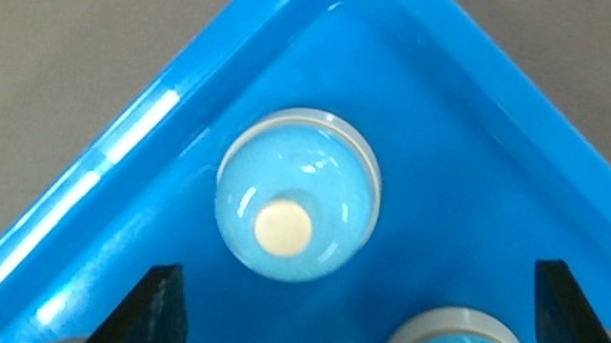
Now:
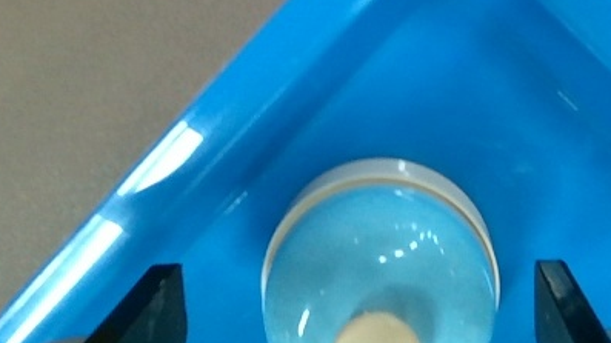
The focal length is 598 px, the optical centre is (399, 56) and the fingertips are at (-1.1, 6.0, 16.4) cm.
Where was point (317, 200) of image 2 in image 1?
[257, 131]
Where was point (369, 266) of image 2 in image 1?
[288, 174]
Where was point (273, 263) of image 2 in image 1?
[224, 169]
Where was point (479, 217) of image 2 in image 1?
[373, 154]
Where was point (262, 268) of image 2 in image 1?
[217, 172]
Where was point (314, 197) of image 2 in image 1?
[255, 130]
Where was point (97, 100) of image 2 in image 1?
[106, 60]
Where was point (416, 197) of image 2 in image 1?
[323, 134]
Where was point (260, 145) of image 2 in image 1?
[218, 94]
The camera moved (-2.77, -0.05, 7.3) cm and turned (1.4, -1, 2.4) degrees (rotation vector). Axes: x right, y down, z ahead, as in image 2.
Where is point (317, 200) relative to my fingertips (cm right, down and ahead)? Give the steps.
Same point in image 1: (257, 131)
Lens distortion: small
Corrected for the turn = (257, 131) rotated by (-1.4, 1, -2.4) degrees = (271, 151)
Disparity in y = 151 - 200 = -49 px
Pixels from centre = 151 - 56 = 95 px
Depth = (focal length · move down - pixels from centre · move ahead) / disparity = (598 · (-0.05) - 95 · 7.3) / (-49) = (-29.9 - 693.5) / (-49) = -723.4 / (-49) = 14.8 cm
Right of the camera = (x - centre x) · depth / focal length = (317 - 399) · 14.8 / 598 = -2.0 cm
Down from the camera = (y - centre y) · depth / focal length = (200 - 56) · 14.8 / 598 = 3.6 cm
From the fingertips = (right, down, depth) - fingertips = (-2.0, 3.6, 14.8) - (-1.1, 6.0, 16.4) = (-0.9, -2.4, -1.6) cm
Between the fingers? no
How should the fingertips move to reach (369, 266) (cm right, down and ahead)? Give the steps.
Same point in image 1: (288, 174)
Lens distortion: small
Corrected for the turn = (288, 174) rotated by (-1.4, 1, -2.4) degrees = (304, 193)
Disparity in y = 193 - 266 = -73 px
Pixels from centre = 193 - 56 = 137 px
Depth = (focal length · move down - pixels from centre · move ahead) / disparity = (598 · (-0.05) - 137 · 7.3) / (-73) = (-29.9 - 1000.1) / (-73) = -1030 / (-73) = 14.1 cm
Right of the camera = (x - centre x) · depth / focal length = (369 - 399) · 14.1 / 598 = -0.7 cm
Down from the camera = (y - centre y) · depth / focal length = (266 - 56) · 14.1 / 598 = 5.0 cm
From the fingertips = (right, down, depth) - fingertips = (-0.7, 5.0, 14.1) - (-1.1, 6.0, 16.4) = (0.4, -1.0, -2.3) cm
Between the fingers? maybe
